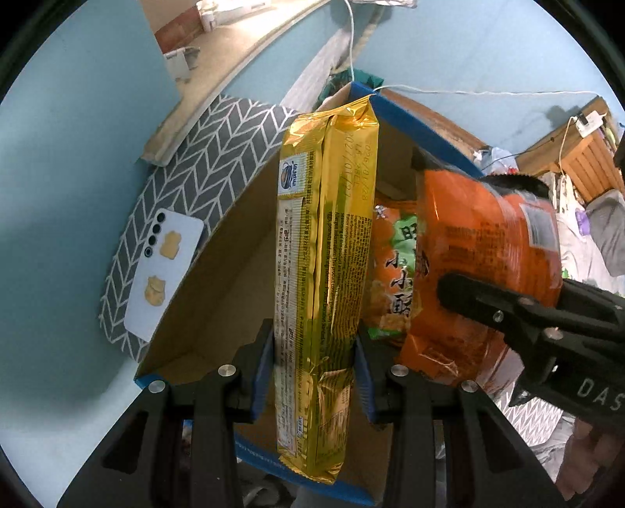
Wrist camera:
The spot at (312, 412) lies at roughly 3.5 inches from the camera.
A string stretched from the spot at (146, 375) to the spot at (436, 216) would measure 8.5 inches.
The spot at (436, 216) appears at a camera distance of 3.8 inches.
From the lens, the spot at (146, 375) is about 5.4 inches away.
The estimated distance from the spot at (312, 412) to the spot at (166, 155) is 12.0 inches.
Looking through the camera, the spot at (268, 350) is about 3.8 inches away.
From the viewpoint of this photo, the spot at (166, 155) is 9.3 inches away.
